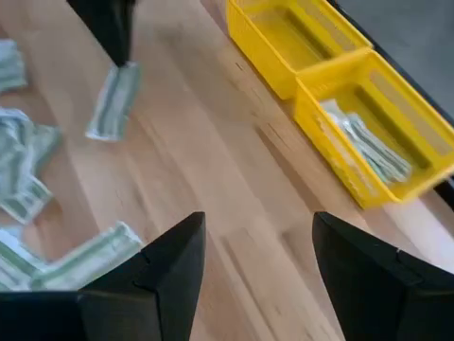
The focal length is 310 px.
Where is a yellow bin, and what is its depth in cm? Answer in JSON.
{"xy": [356, 80], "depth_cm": 35.4}
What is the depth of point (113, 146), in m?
0.299
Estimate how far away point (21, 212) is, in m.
0.247
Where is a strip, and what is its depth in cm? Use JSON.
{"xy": [120, 88], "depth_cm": 33.3}
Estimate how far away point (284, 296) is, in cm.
25.6
